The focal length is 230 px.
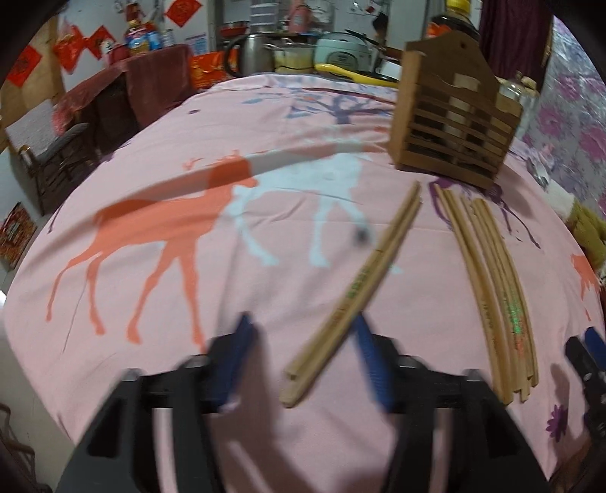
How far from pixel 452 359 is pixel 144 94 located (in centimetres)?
185.8

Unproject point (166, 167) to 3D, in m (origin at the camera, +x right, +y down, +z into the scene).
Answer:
(-0.156, -0.102, 0.216)

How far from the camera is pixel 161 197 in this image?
0.181 meters

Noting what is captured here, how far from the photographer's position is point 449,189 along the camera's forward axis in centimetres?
21.5

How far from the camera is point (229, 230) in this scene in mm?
165

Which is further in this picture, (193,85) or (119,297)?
(193,85)

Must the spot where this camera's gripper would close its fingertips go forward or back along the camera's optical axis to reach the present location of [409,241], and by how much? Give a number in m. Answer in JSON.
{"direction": "forward", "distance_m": 0.039}

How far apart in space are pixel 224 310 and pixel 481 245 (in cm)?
22.2

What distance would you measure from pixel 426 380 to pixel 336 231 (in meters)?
0.125

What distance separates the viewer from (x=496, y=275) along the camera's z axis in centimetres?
15.1

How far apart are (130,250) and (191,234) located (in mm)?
55

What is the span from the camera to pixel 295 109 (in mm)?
328

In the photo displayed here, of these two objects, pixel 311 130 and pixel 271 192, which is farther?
pixel 311 130

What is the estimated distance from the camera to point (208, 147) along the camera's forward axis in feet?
0.793

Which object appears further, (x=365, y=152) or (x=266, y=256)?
(x=365, y=152)

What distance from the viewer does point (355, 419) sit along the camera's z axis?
95mm

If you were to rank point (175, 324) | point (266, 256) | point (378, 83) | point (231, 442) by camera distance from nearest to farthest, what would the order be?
point (231, 442)
point (175, 324)
point (266, 256)
point (378, 83)

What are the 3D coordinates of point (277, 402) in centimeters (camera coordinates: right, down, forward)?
(-1.3, 7.2, 9.9)

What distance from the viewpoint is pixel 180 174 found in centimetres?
18.6

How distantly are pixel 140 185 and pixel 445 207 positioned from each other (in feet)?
1.038

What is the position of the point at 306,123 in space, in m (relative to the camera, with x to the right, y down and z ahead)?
(0.003, -0.188, 0.288)

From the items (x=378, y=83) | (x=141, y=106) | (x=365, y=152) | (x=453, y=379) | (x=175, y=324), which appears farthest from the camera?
(x=141, y=106)

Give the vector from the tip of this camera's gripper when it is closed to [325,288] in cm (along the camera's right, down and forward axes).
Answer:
(1.3, -1.6, 1.1)

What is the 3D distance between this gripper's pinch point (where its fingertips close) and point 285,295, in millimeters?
18

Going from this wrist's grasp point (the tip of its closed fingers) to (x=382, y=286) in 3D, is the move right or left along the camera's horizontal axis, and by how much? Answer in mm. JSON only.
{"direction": "right", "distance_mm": 51}

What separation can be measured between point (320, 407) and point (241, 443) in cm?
4.4

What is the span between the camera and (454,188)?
0.709 feet
